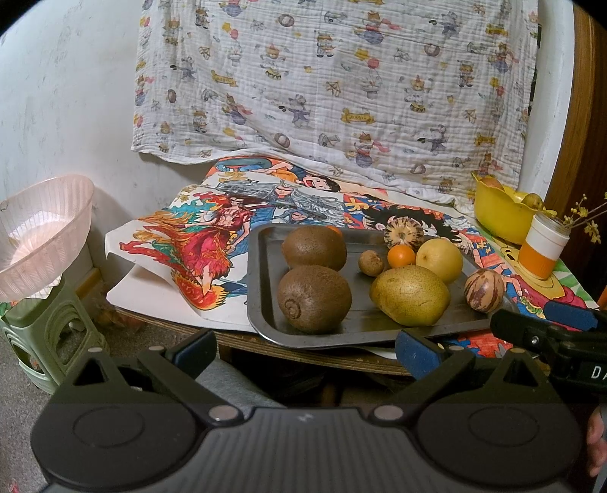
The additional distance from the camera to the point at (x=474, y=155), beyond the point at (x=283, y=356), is 32 centimetres.
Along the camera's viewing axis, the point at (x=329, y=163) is 59 centimetres out.
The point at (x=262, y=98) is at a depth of 53 centimetres.
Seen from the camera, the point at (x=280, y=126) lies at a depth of 57 centimetres.
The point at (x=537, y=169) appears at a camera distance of 53 centimetres.
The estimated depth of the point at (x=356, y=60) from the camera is 46 centimetres.
